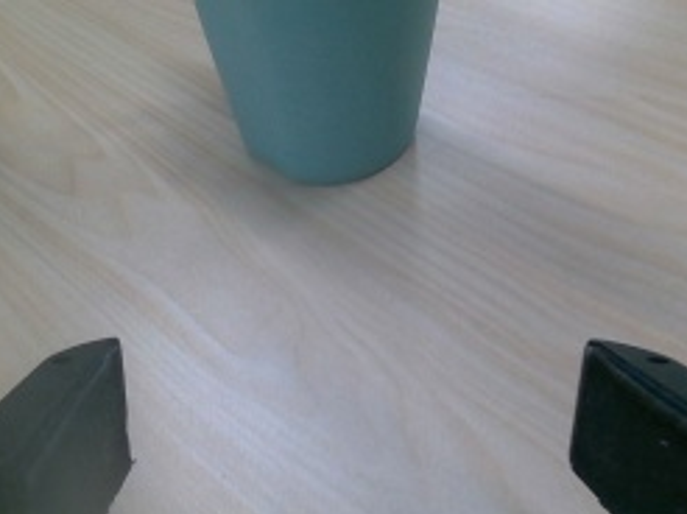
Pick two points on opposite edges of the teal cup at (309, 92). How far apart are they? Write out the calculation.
Physical span ≈ 6.9 cm
Edges: (227, 92), (420, 92)
Span in the image = 420 - 227 = 193 px
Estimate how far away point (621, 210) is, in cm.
21.1
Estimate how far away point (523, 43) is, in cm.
27.4
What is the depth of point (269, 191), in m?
0.237
